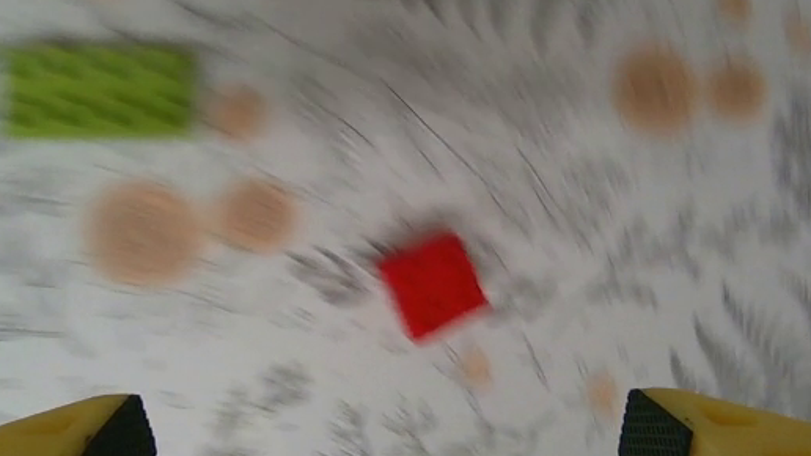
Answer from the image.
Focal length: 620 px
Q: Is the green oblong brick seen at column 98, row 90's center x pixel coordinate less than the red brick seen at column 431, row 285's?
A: yes
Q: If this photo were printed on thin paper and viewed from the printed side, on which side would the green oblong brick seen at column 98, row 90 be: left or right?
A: left
